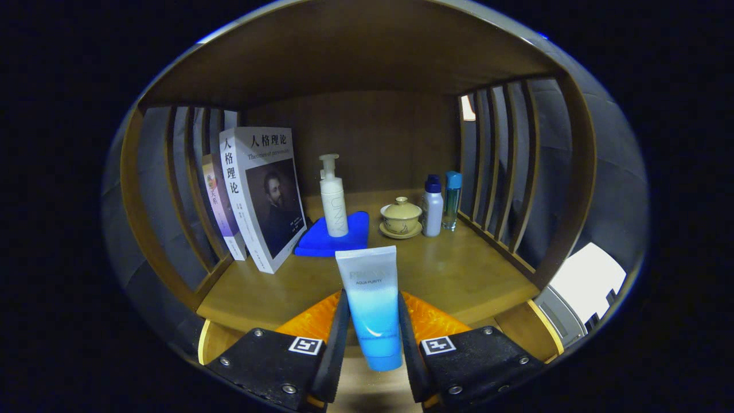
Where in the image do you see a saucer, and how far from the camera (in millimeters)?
(401,236), 355 millimeters

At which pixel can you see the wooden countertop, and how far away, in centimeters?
[447, 275], 25.7 centimeters

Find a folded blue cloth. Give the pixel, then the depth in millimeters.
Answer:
(335,243), 331 millimeters

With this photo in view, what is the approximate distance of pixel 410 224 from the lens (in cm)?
34.7

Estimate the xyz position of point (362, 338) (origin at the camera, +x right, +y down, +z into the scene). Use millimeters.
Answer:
(-7, 112, 116)

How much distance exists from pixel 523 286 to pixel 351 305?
0.854 ft

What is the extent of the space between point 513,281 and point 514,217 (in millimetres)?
854

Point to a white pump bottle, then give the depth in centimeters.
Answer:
(333, 198), 33.3 centimeters

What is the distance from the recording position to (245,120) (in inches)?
12.77

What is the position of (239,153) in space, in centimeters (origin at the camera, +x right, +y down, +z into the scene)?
(-17.6, -9.2, 19.1)

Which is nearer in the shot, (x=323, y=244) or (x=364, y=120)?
(x=323, y=244)

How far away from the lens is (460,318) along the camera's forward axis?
17.7cm

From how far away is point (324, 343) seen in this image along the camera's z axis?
66mm

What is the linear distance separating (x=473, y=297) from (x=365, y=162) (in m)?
0.376

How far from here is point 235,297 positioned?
204 mm

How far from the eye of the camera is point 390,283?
0.122m

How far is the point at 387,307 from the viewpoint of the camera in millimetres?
120

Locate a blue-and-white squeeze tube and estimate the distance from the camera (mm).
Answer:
(371, 298), 120 mm

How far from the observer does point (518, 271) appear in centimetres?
22.7

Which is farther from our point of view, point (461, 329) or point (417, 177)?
point (417, 177)

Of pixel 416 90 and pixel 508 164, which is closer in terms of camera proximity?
pixel 508 164

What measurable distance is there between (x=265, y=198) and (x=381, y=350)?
0.275 m
